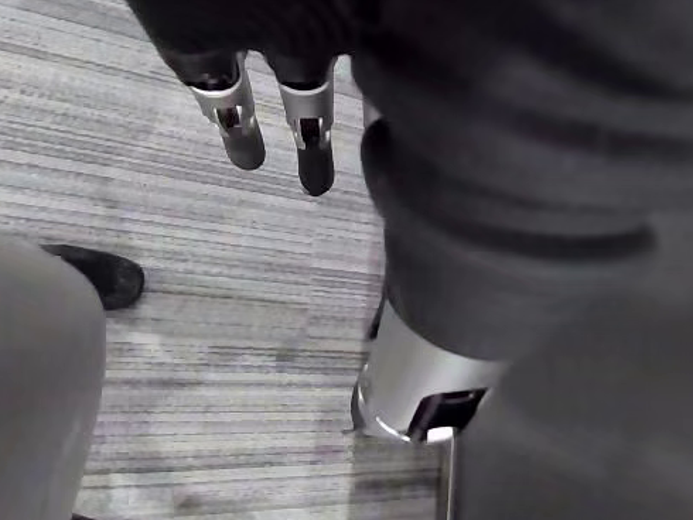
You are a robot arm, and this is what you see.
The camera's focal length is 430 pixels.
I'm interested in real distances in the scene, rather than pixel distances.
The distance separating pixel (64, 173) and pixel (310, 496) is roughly 533 millimeters.
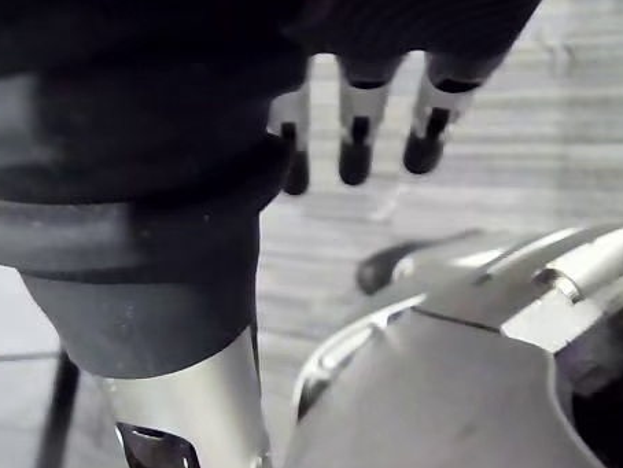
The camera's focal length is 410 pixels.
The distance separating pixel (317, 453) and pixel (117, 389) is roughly 75 millimeters.
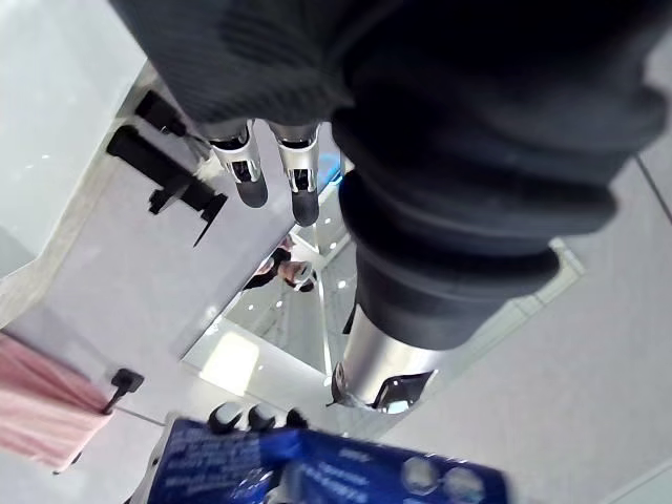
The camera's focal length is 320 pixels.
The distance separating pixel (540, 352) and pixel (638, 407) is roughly 324 millimeters.
